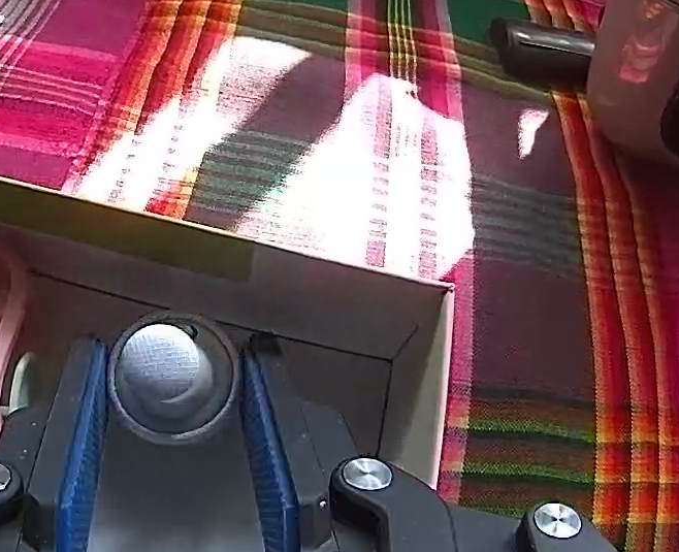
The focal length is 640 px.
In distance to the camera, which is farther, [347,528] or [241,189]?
[241,189]

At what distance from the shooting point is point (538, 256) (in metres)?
0.170

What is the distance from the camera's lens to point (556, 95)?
207 mm

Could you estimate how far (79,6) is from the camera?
18.8 cm

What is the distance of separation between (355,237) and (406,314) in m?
0.042

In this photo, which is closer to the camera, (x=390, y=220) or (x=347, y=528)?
(x=347, y=528)

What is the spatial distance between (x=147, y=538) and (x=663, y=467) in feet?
0.413

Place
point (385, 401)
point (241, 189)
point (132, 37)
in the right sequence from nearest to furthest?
point (385, 401)
point (241, 189)
point (132, 37)

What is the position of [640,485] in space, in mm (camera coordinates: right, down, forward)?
(78, 53, 142)

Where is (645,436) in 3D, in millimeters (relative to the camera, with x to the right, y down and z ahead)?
(82, 43, 149)

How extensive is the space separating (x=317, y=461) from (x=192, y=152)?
0.104 m

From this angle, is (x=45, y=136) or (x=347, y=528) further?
(x=45, y=136)

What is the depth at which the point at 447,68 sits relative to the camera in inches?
7.96

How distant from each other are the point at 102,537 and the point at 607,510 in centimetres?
11.4

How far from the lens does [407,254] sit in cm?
16.2

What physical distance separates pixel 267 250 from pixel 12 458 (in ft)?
0.184

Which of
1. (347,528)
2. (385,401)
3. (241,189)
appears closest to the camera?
(347,528)

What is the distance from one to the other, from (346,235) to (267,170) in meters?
0.028

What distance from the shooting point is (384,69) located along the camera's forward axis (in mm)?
196

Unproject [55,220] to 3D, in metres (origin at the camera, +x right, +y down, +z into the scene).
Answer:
(-0.055, -0.010, 0.115)

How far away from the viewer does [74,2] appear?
189mm

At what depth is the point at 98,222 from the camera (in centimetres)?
11.3

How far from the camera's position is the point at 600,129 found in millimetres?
195
